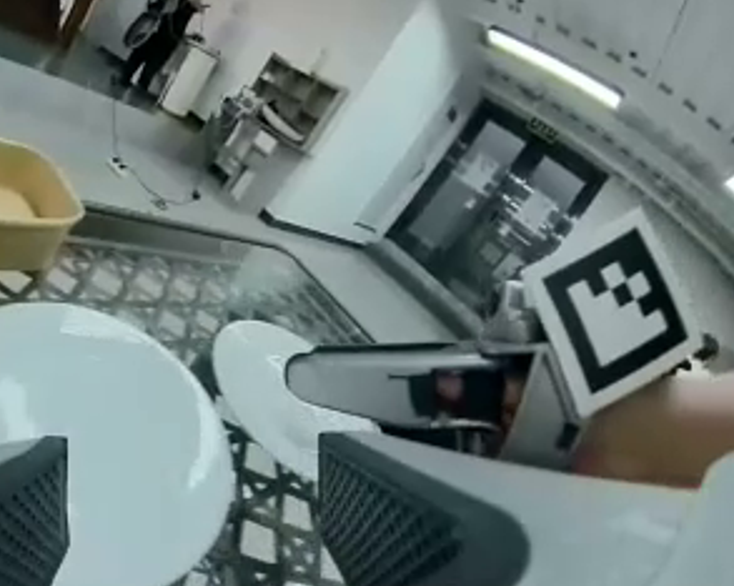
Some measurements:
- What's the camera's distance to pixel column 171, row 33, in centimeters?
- 278.5 centimeters
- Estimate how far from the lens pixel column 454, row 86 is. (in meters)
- 4.189 meters
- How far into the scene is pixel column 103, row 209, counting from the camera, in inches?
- 11.6 inches
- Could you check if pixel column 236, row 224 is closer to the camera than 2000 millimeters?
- No
